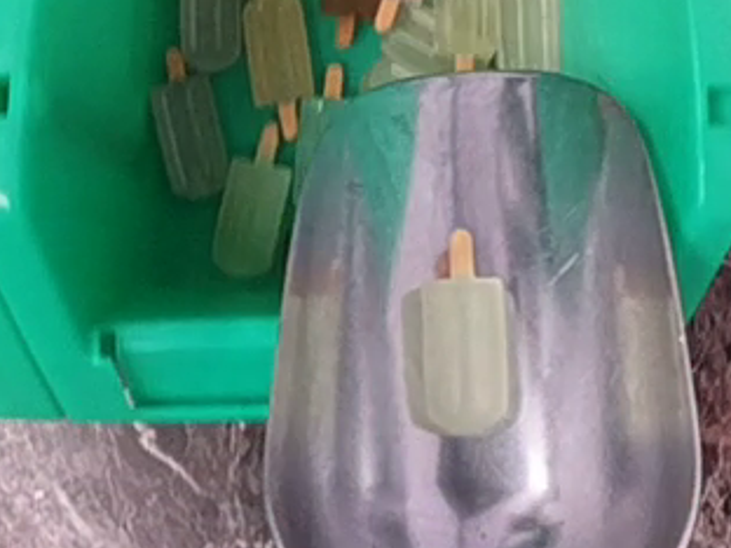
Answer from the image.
nearest to cam (the surface at (345, 174)|the surface at (502, 488))	the surface at (502, 488)
the surface at (708, 200) depth from viewpoint	0.120 metres
more distant: the surface at (223, 242) or the surface at (563, 230)	the surface at (223, 242)
measured distance the surface at (223, 242) to the surface at (708, 200)	0.109 metres
